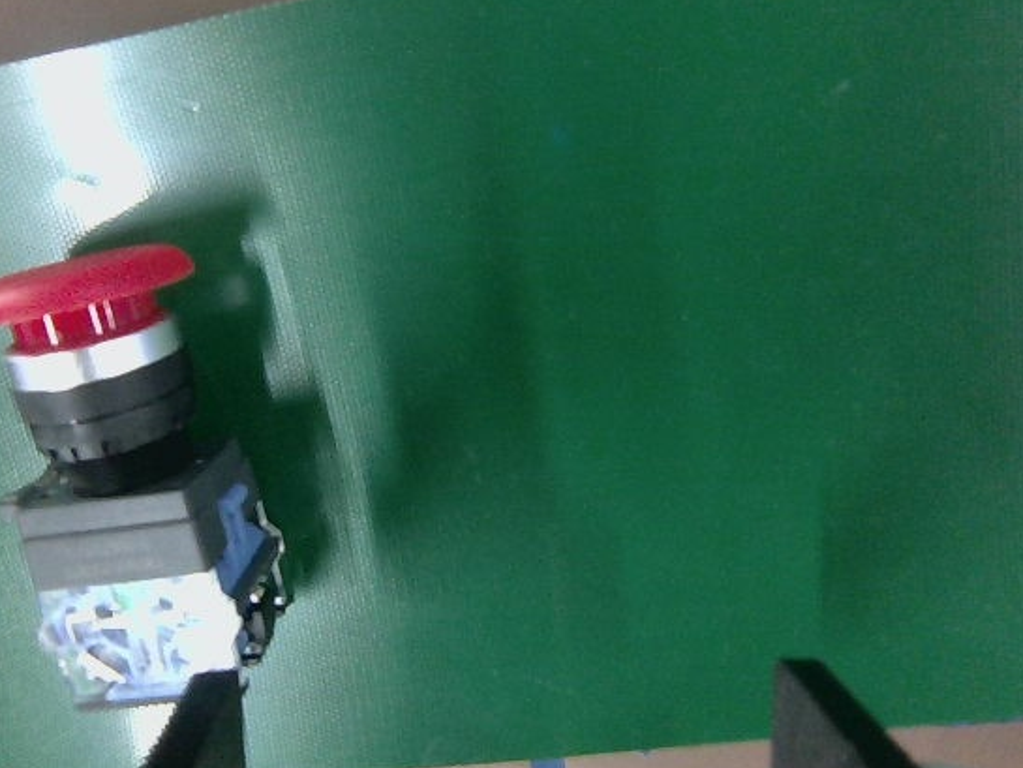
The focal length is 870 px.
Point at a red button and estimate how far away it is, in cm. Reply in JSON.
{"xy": [72, 303], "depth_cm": 13.9}
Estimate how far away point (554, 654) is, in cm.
16.9
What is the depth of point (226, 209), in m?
0.159
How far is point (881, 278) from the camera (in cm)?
14.9
